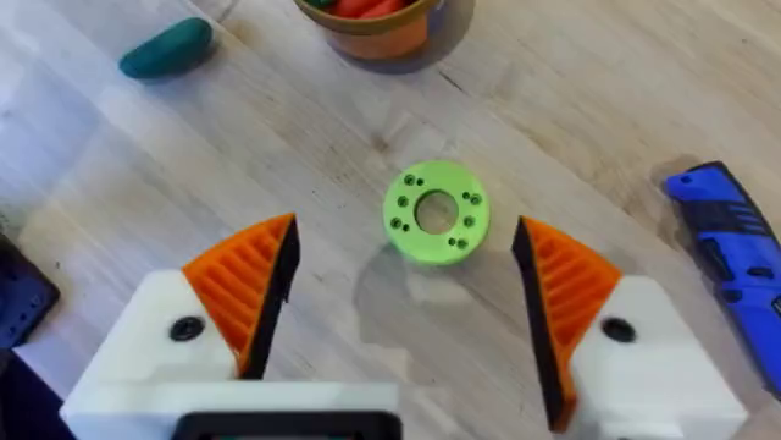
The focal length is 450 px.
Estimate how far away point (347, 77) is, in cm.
41.5
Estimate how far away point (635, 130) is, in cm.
38.4
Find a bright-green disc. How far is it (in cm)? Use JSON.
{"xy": [437, 210], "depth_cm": 38.9}
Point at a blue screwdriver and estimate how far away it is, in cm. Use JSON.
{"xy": [723, 230], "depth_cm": 33.7}
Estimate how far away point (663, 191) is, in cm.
37.6
